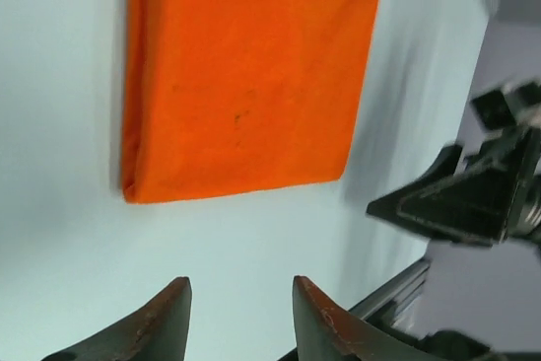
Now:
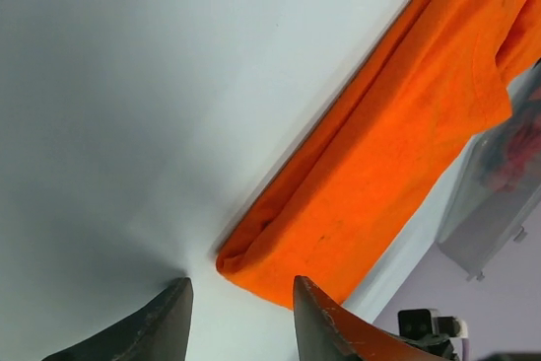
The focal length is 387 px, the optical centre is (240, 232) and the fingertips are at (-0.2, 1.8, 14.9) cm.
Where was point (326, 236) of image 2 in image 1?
[242, 112]
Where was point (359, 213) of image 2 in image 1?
[266, 72]
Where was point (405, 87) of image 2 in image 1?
out of view
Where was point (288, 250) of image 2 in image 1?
[199, 147]
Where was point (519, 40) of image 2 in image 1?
out of view
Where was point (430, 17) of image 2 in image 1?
out of view
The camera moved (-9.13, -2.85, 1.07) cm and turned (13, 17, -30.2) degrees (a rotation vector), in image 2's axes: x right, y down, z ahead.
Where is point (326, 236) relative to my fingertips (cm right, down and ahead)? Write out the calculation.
Match in image 1: (242, 112)
Lens distortion: small
Without the rotation = (242, 112) rotated by (-13, -17, 30.2) degrees = (169, 186)
Shift in x = 169 - 326 = -157 px
Pixels from centre = 169 - 240 = -71 px
Depth = (focal length × move right - pixels from centre × move ahead) / shift = (387 × (-9.13) - (-71) × 1.07) / (-157) = (-3533.31 - (-75.97)) / (-157) = -3457.34 / (-157) = 22.0 cm
Right of the camera = (x - centre x) × depth / focal length = (326 - 240) × 22.0 / 387 = 4.9 cm
Down from the camera = (y - centre y) × depth / focal length = (236 - 232) × 22.0 / 387 = 0.2 cm
Offset = (right, down, depth) - fingertips = (4.9, 0.2, 22.0) - (-0.2, 1.8, 14.9) = (5.1, -1.6, 7.1) cm
If I closed now, would that point be between the fingertips? no
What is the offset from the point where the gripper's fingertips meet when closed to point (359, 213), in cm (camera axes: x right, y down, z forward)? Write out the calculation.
Match in image 1: (266, 72)
Lens distortion: small
Without the rotation = (266, 72) rotated by (-13, -17, 30.2) degrees = (208, 168)
Shift in x = 208 - 359 = -151 px
Pixels from centre = 208 - 240 = -32 px
Depth = (focal length × move right - pixels from centre × move ahead) / shift = (387 × (-9.13) - (-32) × 1.07) / (-151) = (-3533.31 - (-34.24)) / (-151) = -3499.07 / (-151) = 23.2 cm
Right of the camera = (x - centre x) × depth / focal length = (359 - 240) × 23.2 / 387 = 7.1 cm
Down from the camera = (y - centre y) × depth / focal length = (213 - 232) × 23.2 / 387 = -1.1 cm
Offset = (right, down, depth) - fingertips = (7.1, -1.1, 23.2) - (-0.2, 1.8, 14.9) = (7.3, -2.9, 8.3) cm
If I closed now, would that point be between the fingertips? no
